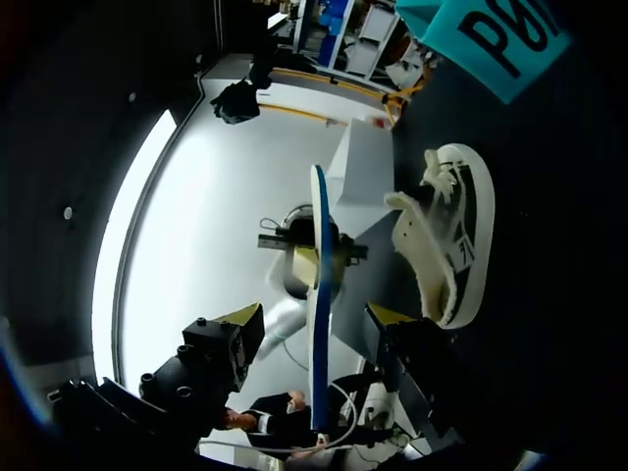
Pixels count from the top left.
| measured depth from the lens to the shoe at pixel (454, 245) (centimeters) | 19 |
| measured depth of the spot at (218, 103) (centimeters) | 129 |
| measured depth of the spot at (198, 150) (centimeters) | 178 |
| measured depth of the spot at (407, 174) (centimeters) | 45 |
